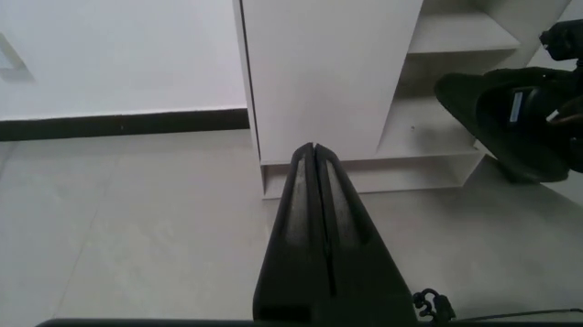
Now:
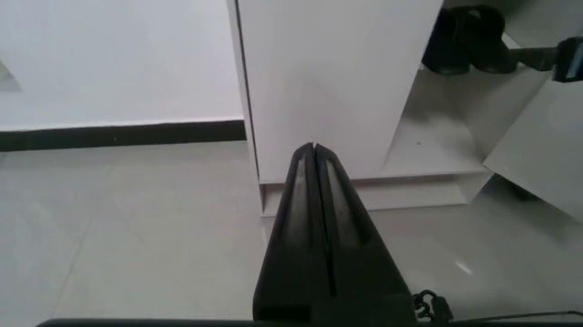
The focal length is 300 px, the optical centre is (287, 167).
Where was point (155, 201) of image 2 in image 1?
[161, 186]
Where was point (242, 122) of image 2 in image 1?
[245, 111]
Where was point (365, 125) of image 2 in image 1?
[359, 105]
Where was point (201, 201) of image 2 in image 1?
[205, 186]
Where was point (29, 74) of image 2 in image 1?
[41, 65]
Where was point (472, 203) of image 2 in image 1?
[465, 186]
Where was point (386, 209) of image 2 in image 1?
[381, 191]
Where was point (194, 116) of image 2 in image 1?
[198, 105]
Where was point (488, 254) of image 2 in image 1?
[478, 232]
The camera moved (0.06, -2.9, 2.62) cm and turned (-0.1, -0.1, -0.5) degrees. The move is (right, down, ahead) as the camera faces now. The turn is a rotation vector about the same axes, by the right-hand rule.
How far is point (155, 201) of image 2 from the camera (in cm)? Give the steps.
Same point in image 1: (161, 186)
Lens distortion: small
Corrected for the turn = (161, 186) rotated by (0.1, 0.1, 0.5) degrees = (161, 184)
Disparity in y = 184 - 201 = -17 px
Pixels from centre = 184 - 167 = 17 px
Depth = (focal length · move down - pixels from centre · move ahead) / disparity = (300 · (-2.9) - 17 · 2.62) / (-17) = (-870 - 44.54) / (-17) = -914.54 / (-17) = 53.8 cm
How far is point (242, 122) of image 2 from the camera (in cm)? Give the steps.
Same point in image 1: (245, 111)
Lens distortion: small
Corrected for the turn = (245, 111) rotated by (0.1, 0.1, 0.5) degrees = (246, 110)
Disparity in y = 110 - 122 = -12 px
Pixels from centre = 110 - 167 = -57 px
Depth = (focal length · move down - pixels from centre · move ahead) / disparity = (300 · (-2.9) - (-57) · 2.62) / (-12) = (-870 - (-149.34)) / (-12) = -720.66 / (-12) = 60.1 cm
